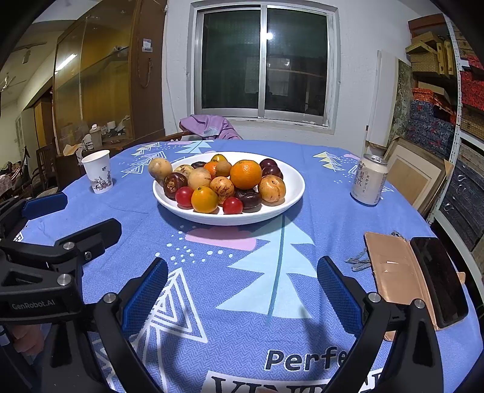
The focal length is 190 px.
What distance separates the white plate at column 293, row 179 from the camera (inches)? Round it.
13 in
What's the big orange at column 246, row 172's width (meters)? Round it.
0.05 m
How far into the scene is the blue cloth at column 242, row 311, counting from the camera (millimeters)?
152 mm
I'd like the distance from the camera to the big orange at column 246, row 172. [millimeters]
262 mm
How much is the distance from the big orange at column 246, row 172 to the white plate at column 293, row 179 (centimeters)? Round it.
11 cm
